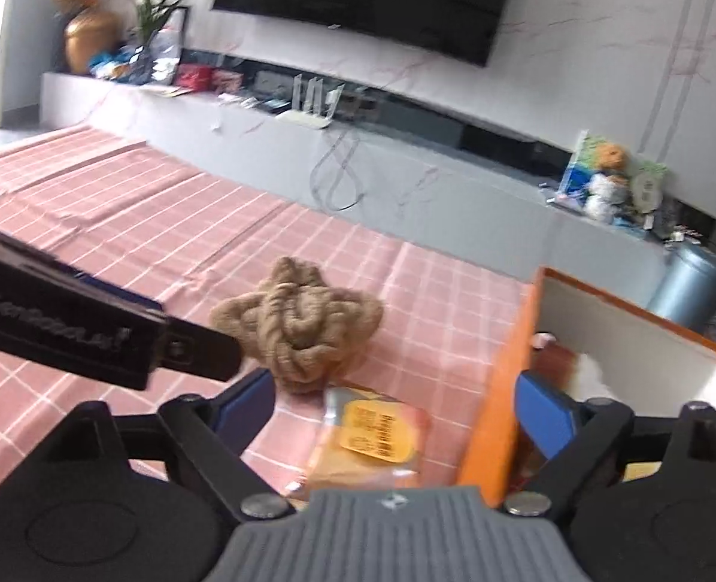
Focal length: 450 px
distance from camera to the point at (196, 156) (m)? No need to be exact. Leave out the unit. 1.8
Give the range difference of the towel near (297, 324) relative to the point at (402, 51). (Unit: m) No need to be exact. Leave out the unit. -1.3
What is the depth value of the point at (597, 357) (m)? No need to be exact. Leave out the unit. 0.4
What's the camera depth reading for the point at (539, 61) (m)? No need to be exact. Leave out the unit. 1.4
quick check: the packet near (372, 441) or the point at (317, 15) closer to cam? packet near (372, 441)
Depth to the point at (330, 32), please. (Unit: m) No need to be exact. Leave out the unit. 1.6
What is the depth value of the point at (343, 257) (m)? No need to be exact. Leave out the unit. 0.5
